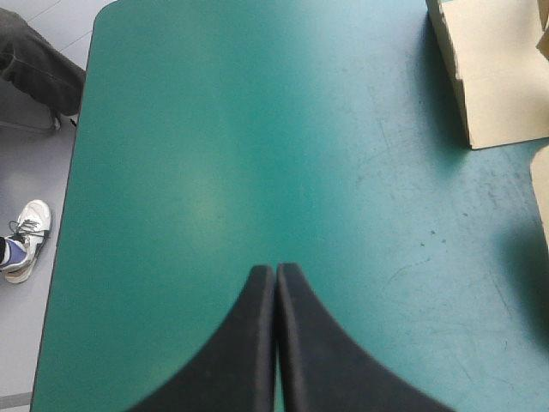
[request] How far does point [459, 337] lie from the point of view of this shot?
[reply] Roughly 305 millimeters.
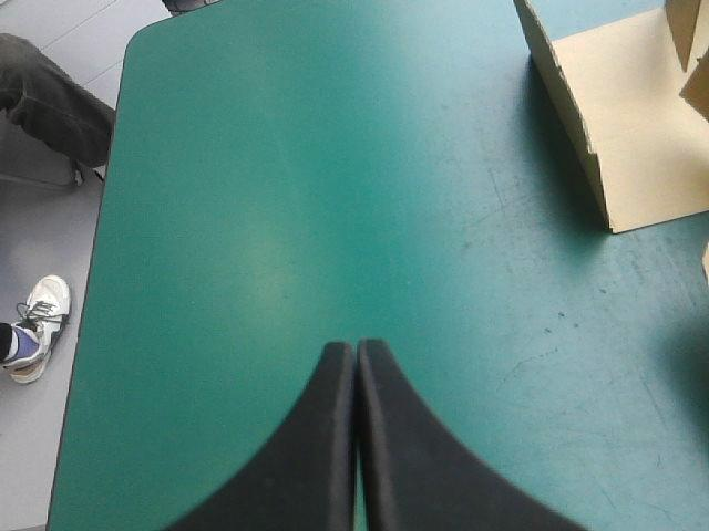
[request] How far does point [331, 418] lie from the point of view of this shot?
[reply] Roughly 85 millimeters.
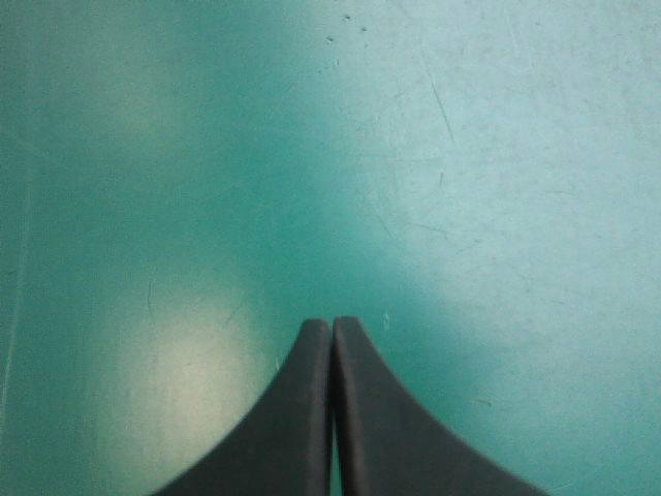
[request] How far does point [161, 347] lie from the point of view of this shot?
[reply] Roughly 240 millimeters.
